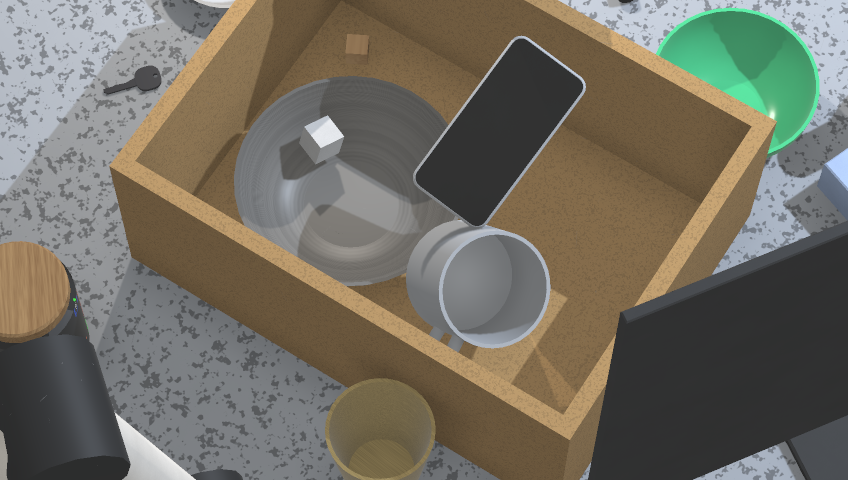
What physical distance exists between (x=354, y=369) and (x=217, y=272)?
129 mm

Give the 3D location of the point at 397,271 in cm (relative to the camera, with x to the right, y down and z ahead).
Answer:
(-2.1, 2.5, 204.5)

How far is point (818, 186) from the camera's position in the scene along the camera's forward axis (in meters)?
2.12

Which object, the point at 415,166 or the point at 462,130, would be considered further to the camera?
the point at 415,166

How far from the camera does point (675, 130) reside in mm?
2031

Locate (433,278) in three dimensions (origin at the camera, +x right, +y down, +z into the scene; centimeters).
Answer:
(0.7, 2.9, 196.9)

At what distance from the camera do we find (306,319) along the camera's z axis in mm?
1969

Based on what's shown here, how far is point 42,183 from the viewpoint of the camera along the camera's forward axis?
212.0cm

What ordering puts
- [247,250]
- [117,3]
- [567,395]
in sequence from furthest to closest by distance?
[117,3], [567,395], [247,250]

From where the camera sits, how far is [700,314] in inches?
61.01

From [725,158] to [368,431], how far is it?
348 mm

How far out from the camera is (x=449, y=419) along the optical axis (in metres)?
1.97

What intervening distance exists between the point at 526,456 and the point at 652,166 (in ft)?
0.98

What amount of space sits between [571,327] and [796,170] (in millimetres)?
233

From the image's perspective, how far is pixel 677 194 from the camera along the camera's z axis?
211.5cm

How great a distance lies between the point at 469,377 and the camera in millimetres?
1871

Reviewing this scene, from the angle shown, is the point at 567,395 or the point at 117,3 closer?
the point at 567,395
